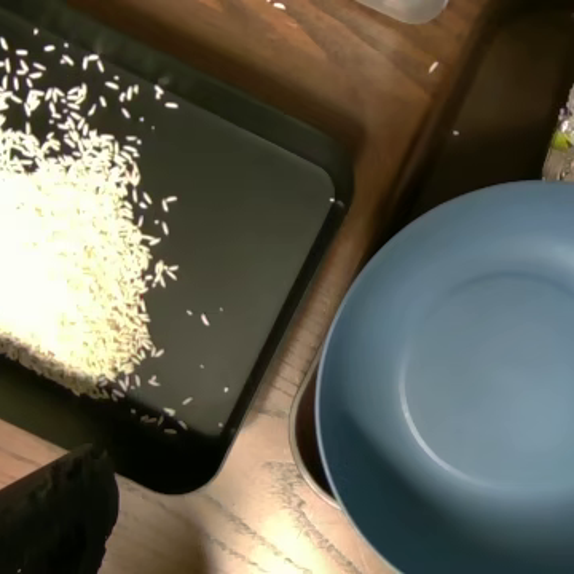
- Direction in the image for moving the dark blue plate seen at 536,340 to the black tray seen at 254,169? Answer up or down.
= up
- If we moved the dark blue plate seen at 536,340 instead of the camera, which way sideways would it need to go to be horizontally centred in the photo?
= left
- If you use the black tray seen at 254,169 as a reference, is the dark blue plate seen at 536,340 on the left or the right in the photo?
= right
- moving the gripper 400 millimetres forward: do the fingertips end up past the black tray seen at 254,169? (yes/no)
= yes
